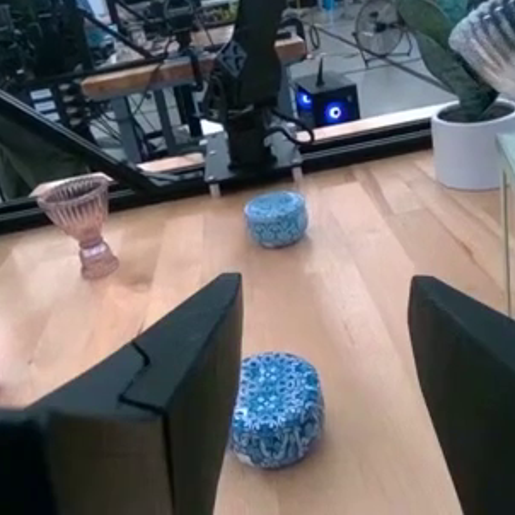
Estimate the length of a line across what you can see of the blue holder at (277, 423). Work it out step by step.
Actual span ≈ 6.3 cm
Edge pixels: (277, 353), (277, 468)
Span in the image = 468 - 353 = 115 px
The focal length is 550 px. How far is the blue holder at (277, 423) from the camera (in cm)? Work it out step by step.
Distance from the camera = focal length × actual span / span in the image = 550 × 6.3 / 115 = 30.1 cm
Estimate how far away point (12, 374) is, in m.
0.430
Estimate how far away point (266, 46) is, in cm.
63.4
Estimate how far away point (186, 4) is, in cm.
208.0
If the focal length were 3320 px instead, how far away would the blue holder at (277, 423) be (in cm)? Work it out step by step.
Distance from the camera = focal length × actual span / span in the image = 3320 × 6.3 / 115 = 181.9 cm
